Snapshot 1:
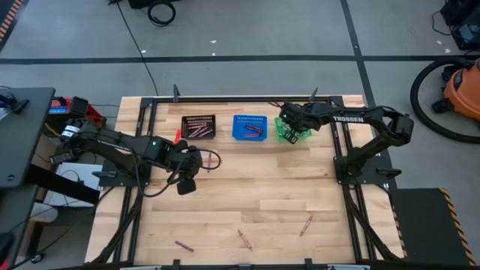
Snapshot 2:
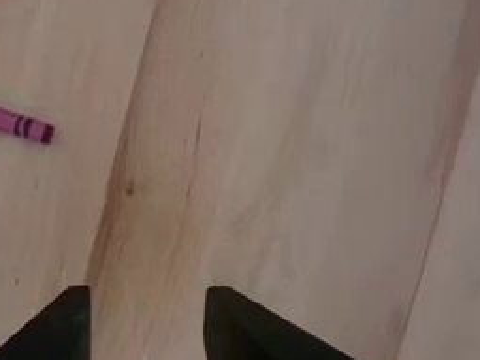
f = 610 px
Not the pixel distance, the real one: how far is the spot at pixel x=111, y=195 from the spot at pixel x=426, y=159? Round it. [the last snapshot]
0.13 m
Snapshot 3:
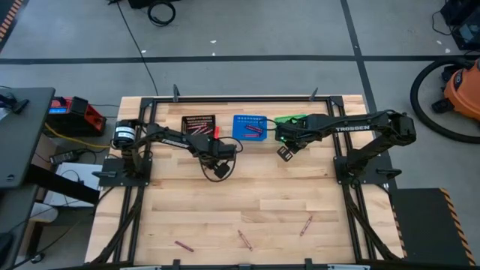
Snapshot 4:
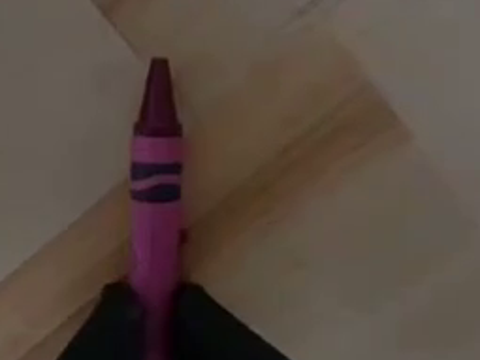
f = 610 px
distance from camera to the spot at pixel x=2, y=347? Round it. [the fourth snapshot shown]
0.10 m
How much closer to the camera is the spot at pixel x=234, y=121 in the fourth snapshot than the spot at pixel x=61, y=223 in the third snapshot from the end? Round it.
0.15 m
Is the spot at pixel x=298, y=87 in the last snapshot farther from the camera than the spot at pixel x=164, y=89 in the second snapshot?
no
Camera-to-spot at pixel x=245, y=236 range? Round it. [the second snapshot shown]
0.26 m
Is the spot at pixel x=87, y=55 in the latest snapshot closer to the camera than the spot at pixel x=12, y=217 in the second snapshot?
yes
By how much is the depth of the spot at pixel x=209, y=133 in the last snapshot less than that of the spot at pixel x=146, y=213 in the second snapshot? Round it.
0.16 m
